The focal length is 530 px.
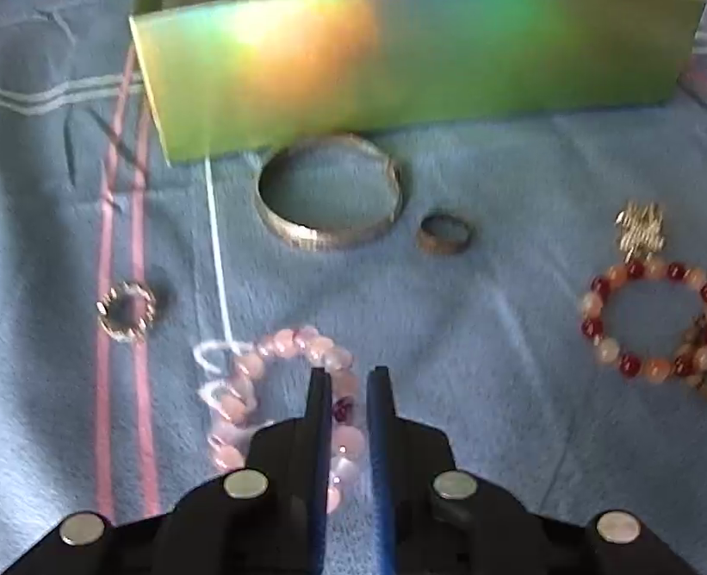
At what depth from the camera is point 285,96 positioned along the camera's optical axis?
7.98 inches

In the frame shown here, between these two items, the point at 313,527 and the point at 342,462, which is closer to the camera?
the point at 313,527

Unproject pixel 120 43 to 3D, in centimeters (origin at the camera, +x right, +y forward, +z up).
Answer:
(-14.7, 28.3, 15.1)

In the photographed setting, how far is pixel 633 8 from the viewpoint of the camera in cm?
19.8

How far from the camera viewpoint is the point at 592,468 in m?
0.15

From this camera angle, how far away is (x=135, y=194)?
0.21 metres

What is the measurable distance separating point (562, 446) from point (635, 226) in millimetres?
95

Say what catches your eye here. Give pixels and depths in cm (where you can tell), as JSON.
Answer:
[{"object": "gold charm", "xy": [643, 222], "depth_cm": 19.0}, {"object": "pink bead bracelet", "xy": [254, 371]}, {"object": "green box", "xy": [415, 71], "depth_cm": 20.7}, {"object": "dark ring", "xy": [445, 235]}, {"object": "silver bangle", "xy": [312, 240]}, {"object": "small sparkly ring", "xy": [127, 309]}]

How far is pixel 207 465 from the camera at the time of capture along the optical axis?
14.8cm

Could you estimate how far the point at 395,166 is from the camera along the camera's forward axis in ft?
0.71

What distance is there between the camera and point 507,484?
5.74 inches

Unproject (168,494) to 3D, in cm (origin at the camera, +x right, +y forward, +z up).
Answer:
(-5.4, 14.1, -6.2)

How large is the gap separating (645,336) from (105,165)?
239mm

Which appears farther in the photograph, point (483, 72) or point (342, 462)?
point (483, 72)

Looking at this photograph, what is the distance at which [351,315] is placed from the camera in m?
0.18

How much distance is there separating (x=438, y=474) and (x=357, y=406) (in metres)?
0.08

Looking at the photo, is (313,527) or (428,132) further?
(428,132)

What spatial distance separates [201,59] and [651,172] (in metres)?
0.21
